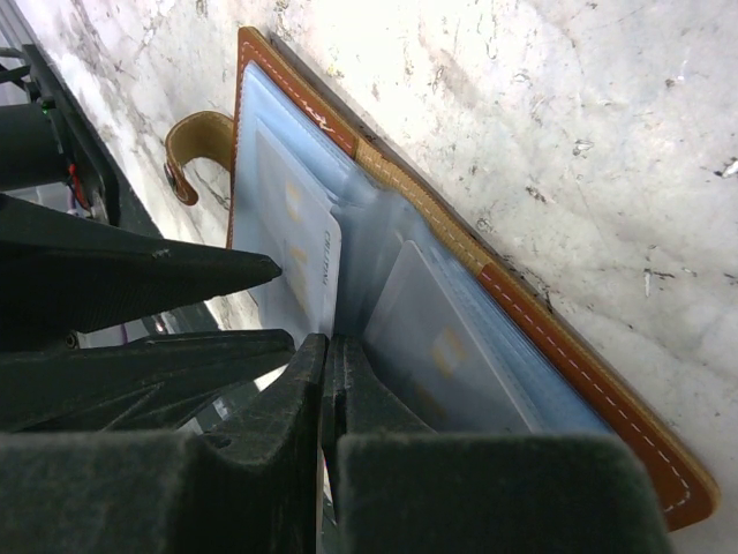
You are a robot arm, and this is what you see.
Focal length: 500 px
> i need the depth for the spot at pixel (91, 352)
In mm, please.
119 millimeters
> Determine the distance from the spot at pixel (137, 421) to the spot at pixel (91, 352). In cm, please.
3.2 centimeters
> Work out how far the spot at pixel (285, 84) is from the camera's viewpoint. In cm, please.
14.1 centimeters
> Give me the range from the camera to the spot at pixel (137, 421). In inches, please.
5.5 inches
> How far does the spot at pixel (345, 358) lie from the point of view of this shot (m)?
0.118 meters
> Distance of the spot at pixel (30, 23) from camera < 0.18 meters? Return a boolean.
false
